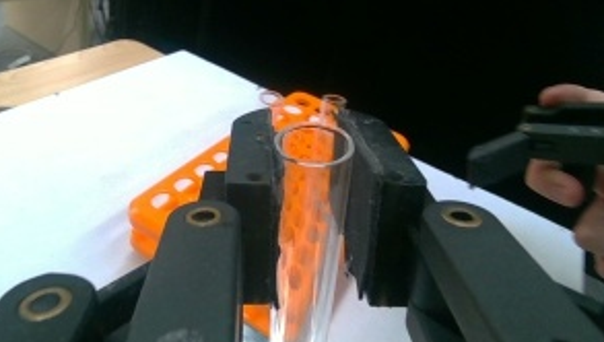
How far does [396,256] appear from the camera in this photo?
0.286ft

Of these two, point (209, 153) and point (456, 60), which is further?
point (456, 60)

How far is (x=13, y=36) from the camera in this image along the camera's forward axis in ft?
6.013

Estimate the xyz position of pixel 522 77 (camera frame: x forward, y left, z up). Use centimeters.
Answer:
(92.0, -43.6, 18.8)

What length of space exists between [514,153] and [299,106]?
0.217 metres

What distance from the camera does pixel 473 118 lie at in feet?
3.265

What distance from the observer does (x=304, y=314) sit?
9.9 centimetres

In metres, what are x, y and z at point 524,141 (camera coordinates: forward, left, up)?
(0.272, -0.129, 0.018)

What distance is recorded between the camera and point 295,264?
0.303ft

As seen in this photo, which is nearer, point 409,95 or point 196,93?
point 196,93

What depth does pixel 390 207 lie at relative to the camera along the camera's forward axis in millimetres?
83

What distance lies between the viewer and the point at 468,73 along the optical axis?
970 mm

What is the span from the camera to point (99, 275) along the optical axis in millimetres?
281

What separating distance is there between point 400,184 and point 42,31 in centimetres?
208.3

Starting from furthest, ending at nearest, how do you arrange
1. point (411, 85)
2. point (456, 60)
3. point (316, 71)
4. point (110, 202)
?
point (316, 71) → point (411, 85) → point (456, 60) → point (110, 202)

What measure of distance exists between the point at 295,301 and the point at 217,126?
376 mm

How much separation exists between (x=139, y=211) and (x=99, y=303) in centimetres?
22.0
